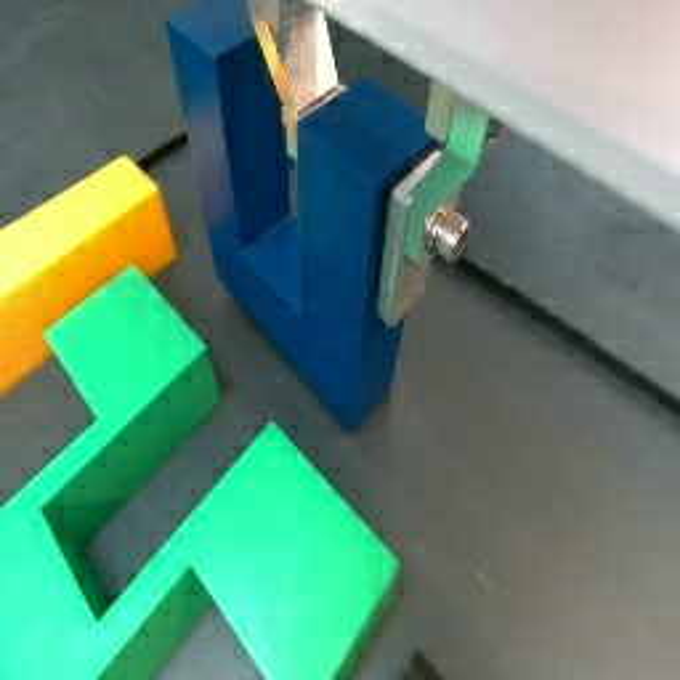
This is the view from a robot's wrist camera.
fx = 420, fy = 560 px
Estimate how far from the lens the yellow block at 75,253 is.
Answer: 0.201 metres.
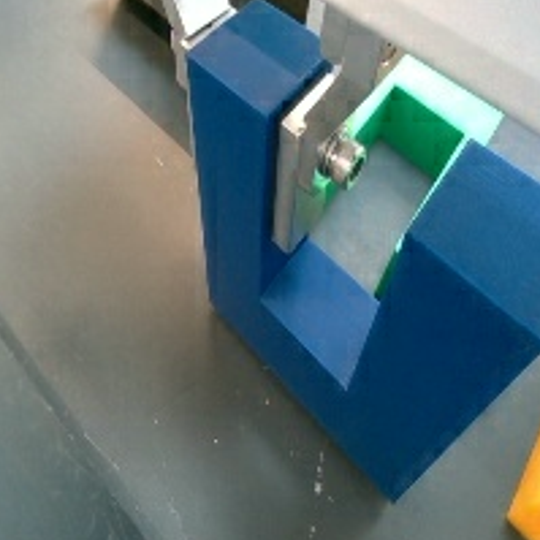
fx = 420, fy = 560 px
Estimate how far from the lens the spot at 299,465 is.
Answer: 0.176 metres.
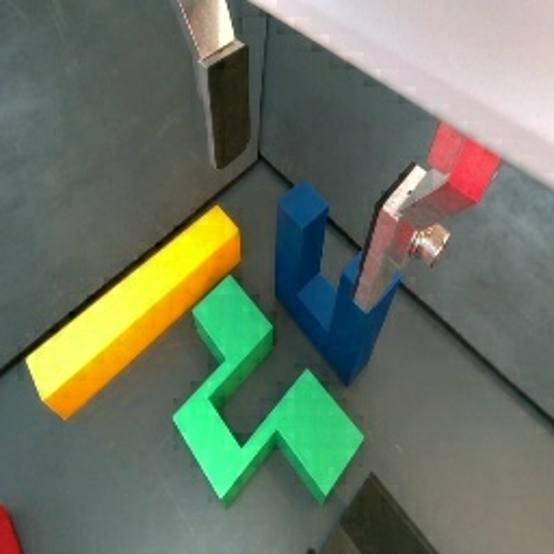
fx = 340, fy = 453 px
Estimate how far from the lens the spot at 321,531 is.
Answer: 0.253 metres.
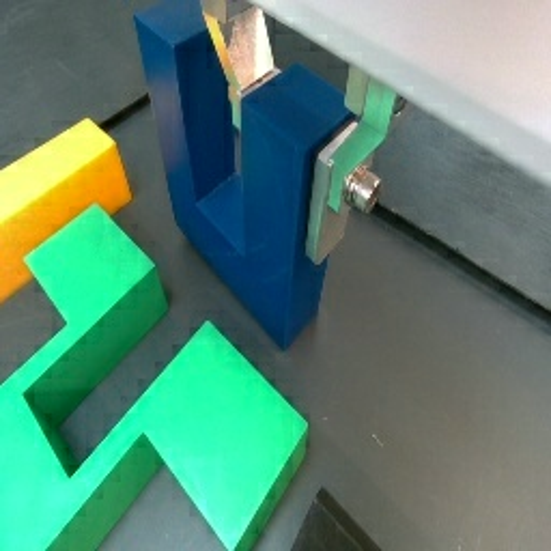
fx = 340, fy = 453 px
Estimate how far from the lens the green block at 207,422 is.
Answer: 0.136 metres.
